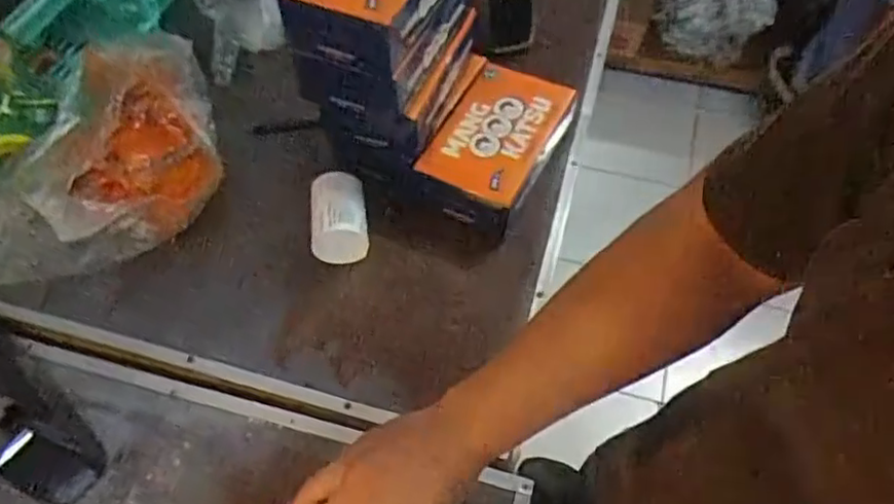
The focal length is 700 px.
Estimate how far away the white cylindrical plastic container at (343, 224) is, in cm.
72.2
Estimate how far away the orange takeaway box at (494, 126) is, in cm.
73.6
